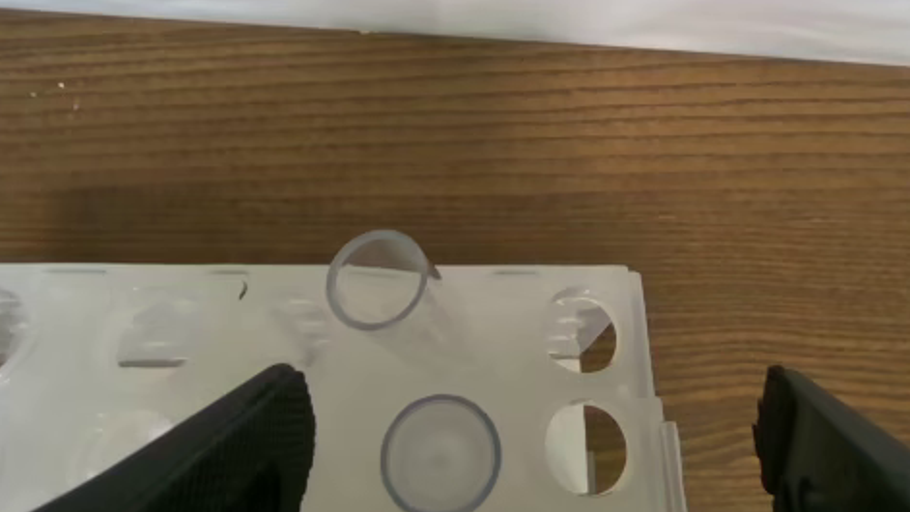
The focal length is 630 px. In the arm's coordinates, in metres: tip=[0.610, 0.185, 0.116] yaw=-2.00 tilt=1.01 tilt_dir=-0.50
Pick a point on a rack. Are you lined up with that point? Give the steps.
Rack: pixel (495, 364)
Going straight down, the gripper lands at: (512, 441)
Error right in the picture ~ -0.004 m
Error up in the picture ~ 0.016 m
Picture right, in the arm's axes = (cos(yaw), sin(yaw)) = (cos(-2.00), sin(-2.00)) = (-0.416, -0.909)
Picture up, in the arm's axes = (-sin(yaw), cos(yaw)) = (0.909, -0.416)
Move = error right * picture right + error up * picture up = -0.004 * (-0.416, -0.909) + 0.016 * (0.909, -0.416) = (0.016, -0.003) m
Goal = tip + move = (0.610, 0.185) + (0.016, -0.003) = (0.626, 0.182) m
Length of the move = sqrt(0.016**2 + (-0.003)**2) = 0.016 m
Lined up (within 0.02 m)? 0.016 < 0.02, so yes
